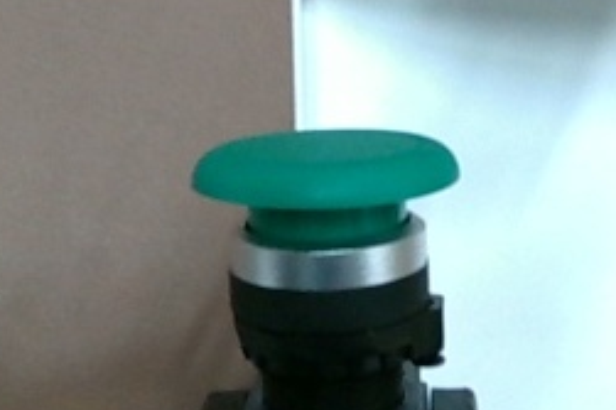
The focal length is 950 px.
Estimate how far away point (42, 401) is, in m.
0.328
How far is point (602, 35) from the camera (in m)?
0.232
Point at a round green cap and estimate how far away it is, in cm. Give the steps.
Position in the image: (322, 190)
Edge pixels: (197, 190), (438, 190)
Size in the image = 438 - 197 = 241 px
Real size: about 3.2 cm
Depth = focal length * real size / size in the image = 950 * 3.2 / 241 = 12.6 cm
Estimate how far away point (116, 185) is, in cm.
31.9
